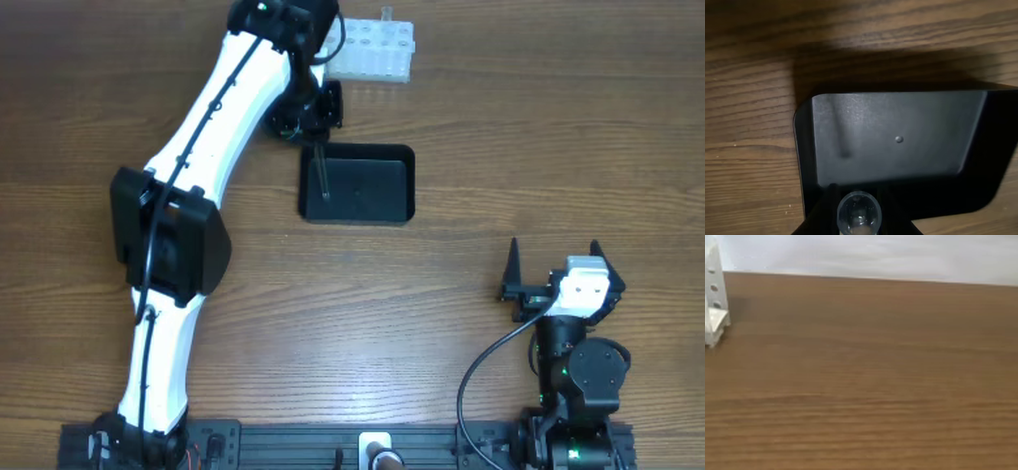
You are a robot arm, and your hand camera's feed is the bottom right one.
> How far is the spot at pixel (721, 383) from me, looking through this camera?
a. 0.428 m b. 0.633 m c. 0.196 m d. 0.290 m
a. 0.428 m
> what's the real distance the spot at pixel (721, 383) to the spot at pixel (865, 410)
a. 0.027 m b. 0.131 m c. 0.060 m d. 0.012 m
b. 0.131 m
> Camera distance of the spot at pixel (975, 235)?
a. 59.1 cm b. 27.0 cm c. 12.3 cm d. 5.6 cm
a. 59.1 cm
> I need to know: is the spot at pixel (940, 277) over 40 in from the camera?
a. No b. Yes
a. No
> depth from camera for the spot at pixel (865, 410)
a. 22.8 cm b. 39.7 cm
b. 39.7 cm
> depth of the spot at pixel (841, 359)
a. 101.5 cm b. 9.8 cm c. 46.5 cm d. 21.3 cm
c. 46.5 cm
